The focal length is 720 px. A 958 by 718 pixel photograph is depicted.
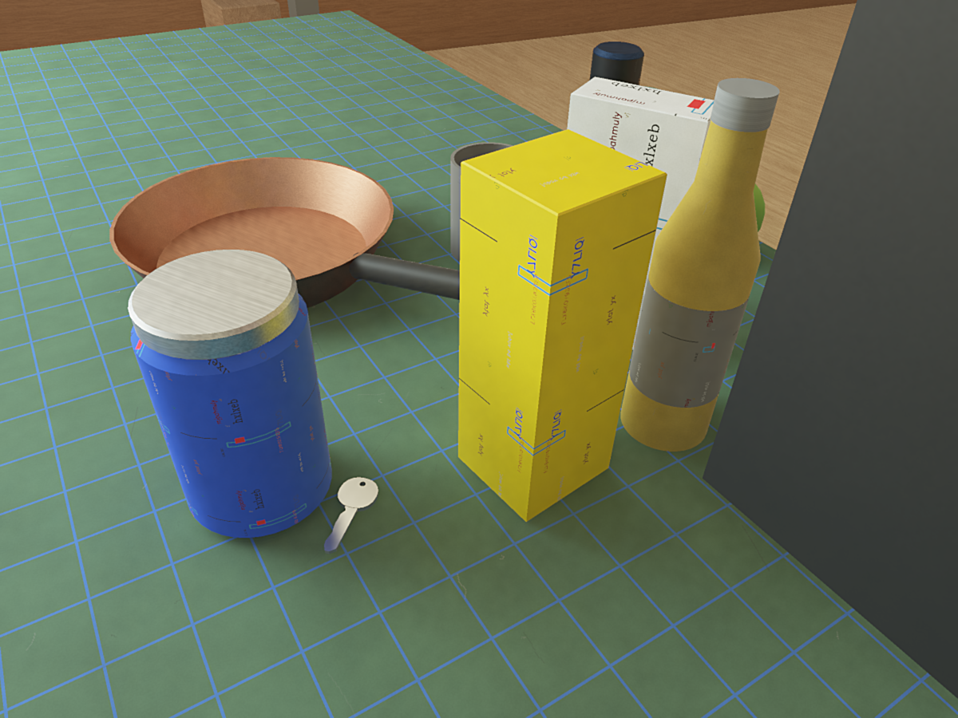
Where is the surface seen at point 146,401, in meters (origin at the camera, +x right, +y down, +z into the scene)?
(-0.235, 0.030, 0.510)

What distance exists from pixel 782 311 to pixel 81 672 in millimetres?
362

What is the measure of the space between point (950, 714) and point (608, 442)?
216 mm

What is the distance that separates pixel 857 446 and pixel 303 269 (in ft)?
1.677

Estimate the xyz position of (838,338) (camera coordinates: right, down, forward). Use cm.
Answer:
(10.8, -0.6, 21.8)

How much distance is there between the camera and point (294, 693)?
35.1 centimetres

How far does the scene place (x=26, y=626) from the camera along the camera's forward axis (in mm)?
375

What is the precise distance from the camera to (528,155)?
1.161 feet

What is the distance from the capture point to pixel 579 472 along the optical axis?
447 mm

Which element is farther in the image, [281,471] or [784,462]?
[281,471]

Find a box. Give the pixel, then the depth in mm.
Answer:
(549, 309), 338 mm

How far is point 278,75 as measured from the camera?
106.2 cm

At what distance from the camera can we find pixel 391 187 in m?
0.784

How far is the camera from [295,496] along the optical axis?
411mm

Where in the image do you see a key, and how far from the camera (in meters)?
(352,504), 0.439 meters

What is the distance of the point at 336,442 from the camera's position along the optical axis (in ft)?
1.587

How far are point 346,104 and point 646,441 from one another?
69.4 centimetres

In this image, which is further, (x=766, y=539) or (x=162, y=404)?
(x=766, y=539)

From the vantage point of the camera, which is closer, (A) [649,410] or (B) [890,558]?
(B) [890,558]
